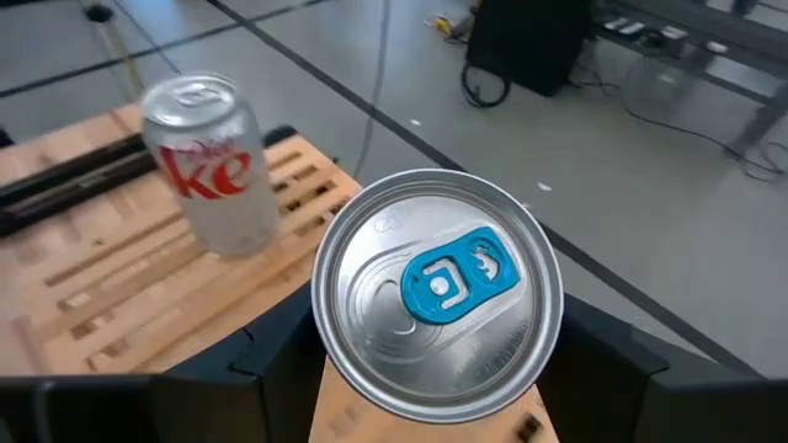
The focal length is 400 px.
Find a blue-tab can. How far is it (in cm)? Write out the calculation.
Location: (436, 323)
Edge pixels: (313, 296), (562, 296)
Size in the image = 562 − 313 = 249 px
Physical size ≈ 5.1 cm
Depth = focal length × physical size ÷ size in the image = 400 × 5.1 ÷ 249 = 8.2 cm
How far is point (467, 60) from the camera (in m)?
2.41
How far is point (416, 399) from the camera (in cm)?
7.6
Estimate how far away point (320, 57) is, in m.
2.47
